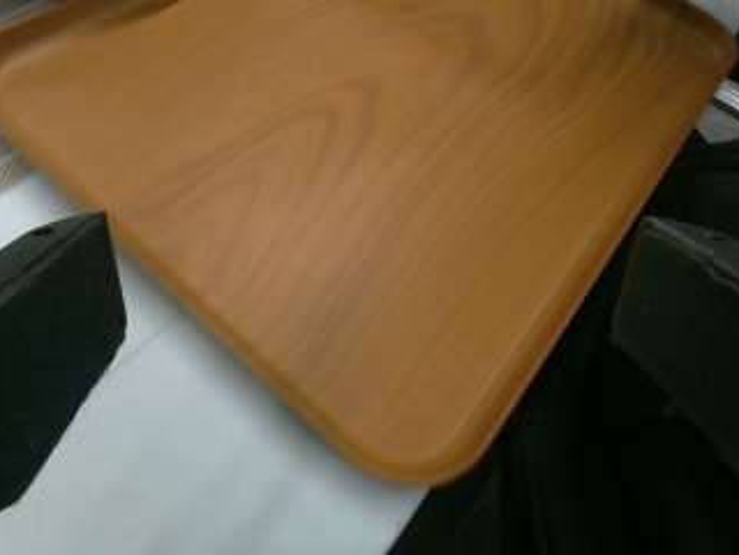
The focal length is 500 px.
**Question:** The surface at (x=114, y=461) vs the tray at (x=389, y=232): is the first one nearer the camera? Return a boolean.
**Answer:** True

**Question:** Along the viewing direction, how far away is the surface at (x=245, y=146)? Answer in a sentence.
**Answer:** Its depth is about 9 inches.

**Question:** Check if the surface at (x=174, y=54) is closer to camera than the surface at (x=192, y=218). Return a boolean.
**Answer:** False

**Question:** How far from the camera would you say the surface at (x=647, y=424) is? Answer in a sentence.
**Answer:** The surface at (x=647, y=424) sits about 8 inches away.

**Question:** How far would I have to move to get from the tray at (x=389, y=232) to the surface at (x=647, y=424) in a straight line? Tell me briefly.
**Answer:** ~5 inches

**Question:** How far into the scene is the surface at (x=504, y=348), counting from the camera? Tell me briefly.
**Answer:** Estimated at 8 inches.

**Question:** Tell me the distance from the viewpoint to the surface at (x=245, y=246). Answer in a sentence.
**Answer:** It's about 8 inches away.

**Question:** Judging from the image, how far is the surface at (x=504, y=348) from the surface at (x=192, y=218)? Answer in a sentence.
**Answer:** I get 5 inches.

